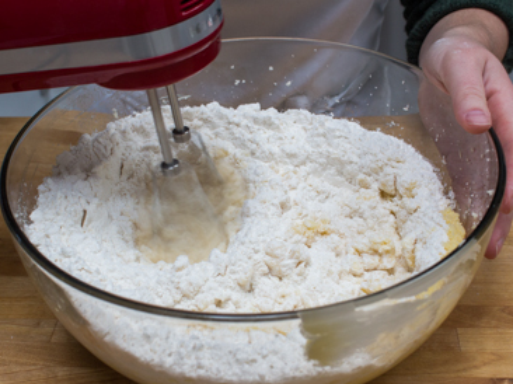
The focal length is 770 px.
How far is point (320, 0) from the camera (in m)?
0.65
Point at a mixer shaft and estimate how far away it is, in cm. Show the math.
Pixel: (161, 132)
Endpoints: (150, 88), (170, 170)
Apparent size = √((170 - 150)² + (170 - 88)²) = 84 px
Physical size ≈ 5.4 cm
Distance from the camera = focal length × physical size / apparent size = 770 × 5.4 / 84 = 49.5 cm
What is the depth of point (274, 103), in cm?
58.5
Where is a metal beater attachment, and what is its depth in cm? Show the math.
Pixel: (180, 206)
Endpoints: (153, 90), (194, 261)
Apparent size = √((194 - 153)² + (261 - 90)²) = 176 px
Physical size ≈ 11.5 cm
Distance from the camera = focal length × physical size / apparent size = 770 × 11.5 / 176 = 50.3 cm
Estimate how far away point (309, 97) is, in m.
0.58
